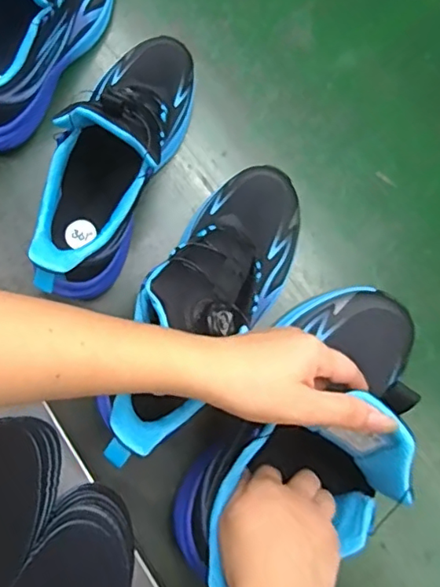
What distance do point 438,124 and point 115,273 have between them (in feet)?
1.175

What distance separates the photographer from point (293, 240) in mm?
484

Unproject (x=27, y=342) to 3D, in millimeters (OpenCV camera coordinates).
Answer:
(-103, 23, 279)

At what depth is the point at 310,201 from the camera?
20.95 inches

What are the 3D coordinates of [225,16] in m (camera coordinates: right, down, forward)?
(0.006, -0.303, 0.542)

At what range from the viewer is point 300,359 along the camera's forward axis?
0.355m

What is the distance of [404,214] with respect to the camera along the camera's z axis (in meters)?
0.548

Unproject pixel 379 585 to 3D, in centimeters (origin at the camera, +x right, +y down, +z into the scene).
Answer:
(11.7, 22.1, 51.9)

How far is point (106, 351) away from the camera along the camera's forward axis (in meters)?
0.304

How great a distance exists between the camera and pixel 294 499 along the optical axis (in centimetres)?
39.8

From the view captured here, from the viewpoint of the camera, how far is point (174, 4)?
0.538 m

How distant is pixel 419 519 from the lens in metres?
0.527

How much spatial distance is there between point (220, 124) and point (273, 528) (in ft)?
1.138

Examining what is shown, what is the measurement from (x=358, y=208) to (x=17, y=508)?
391 millimetres

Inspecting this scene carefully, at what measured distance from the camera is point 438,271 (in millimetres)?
546

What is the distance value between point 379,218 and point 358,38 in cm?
19.6
